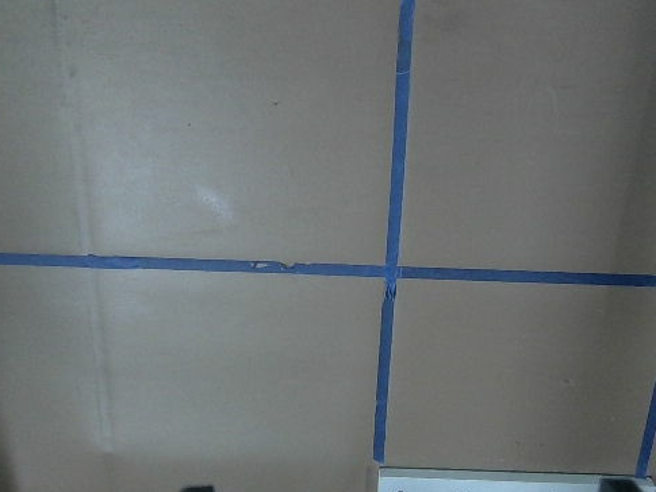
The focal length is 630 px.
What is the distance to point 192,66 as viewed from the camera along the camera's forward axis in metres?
0.466

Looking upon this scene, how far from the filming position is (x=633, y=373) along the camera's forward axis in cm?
51.6

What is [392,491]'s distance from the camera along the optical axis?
21.94 inches

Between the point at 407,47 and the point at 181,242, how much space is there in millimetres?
231

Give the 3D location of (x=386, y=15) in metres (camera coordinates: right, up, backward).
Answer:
(0.041, 0.163, -0.445)

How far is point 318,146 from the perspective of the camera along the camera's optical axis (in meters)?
0.477

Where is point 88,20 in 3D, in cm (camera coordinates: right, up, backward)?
(-17.1, 16.1, -46.1)

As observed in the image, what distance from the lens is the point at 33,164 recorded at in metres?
0.498

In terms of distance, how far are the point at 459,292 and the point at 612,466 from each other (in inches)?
8.84

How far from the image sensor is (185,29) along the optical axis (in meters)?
0.458

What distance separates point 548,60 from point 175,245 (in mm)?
317

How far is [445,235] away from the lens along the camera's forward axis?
1.610 feet

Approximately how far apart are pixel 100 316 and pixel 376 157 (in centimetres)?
26.8

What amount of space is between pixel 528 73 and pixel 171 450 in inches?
17.38

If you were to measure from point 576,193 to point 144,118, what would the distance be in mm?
334

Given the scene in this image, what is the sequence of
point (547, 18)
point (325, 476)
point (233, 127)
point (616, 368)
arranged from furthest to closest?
point (325, 476) → point (616, 368) → point (233, 127) → point (547, 18)

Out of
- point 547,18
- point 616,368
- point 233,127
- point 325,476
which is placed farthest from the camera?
point 325,476

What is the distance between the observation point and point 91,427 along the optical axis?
57.0cm

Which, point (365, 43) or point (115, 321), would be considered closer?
point (365, 43)

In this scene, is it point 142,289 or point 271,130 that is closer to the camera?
point 271,130

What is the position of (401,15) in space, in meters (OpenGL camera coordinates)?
(0.052, 0.163, -0.444)

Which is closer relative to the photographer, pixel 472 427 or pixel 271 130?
pixel 271 130

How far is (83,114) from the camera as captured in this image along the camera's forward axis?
483mm
